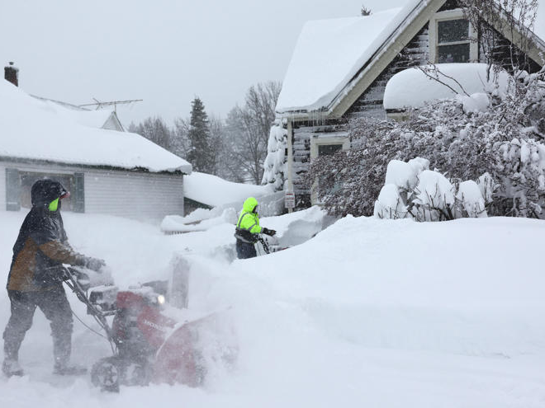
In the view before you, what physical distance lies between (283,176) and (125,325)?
56.3ft

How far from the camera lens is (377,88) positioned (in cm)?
1319

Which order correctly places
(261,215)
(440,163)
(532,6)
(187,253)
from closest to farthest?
(187,253)
(440,163)
(532,6)
(261,215)

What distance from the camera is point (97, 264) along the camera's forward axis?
15.2 feet

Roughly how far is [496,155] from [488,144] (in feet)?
0.75

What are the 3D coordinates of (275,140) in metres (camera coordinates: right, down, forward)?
(0.14, -2.94, 21.85)

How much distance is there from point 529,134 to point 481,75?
3.34 meters

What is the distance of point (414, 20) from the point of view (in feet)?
42.0

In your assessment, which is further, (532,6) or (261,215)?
(261,215)

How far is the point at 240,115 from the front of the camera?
51423mm

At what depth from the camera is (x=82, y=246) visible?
30.9ft

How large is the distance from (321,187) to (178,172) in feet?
48.6

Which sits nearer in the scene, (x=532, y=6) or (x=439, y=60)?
(x=532, y=6)

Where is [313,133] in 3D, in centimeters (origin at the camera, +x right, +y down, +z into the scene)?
(120, -206, 1384)

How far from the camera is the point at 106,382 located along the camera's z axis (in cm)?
385

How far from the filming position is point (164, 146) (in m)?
59.4

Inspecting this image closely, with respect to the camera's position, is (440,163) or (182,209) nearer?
(440,163)

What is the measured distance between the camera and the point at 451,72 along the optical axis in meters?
10.0

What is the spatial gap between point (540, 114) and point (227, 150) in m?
46.3

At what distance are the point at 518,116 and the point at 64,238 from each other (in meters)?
6.59

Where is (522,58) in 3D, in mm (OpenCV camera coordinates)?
(6369, -3707, 11864)

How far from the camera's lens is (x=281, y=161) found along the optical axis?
20716 mm

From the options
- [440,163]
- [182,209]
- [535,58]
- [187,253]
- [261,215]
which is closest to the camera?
[187,253]
